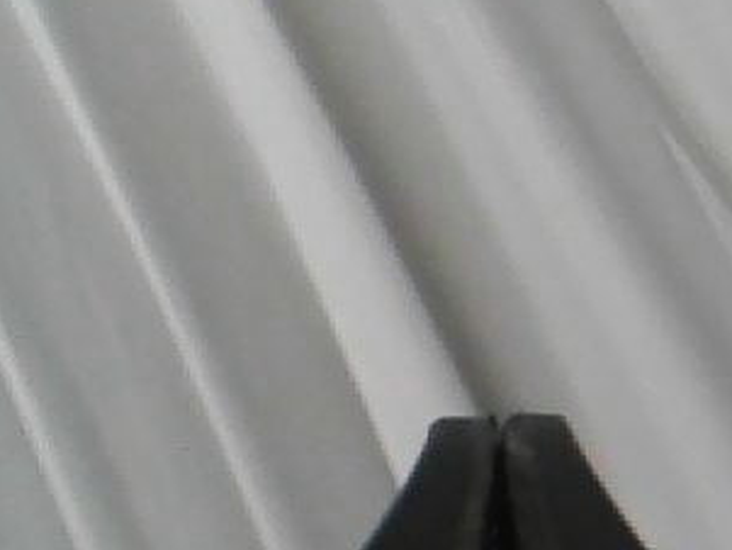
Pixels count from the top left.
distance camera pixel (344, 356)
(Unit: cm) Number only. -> 87.7
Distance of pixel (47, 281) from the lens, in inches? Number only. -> 36.9
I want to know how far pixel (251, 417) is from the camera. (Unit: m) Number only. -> 0.886
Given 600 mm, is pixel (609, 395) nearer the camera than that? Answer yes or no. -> No.
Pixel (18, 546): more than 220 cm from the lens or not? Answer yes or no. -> No.
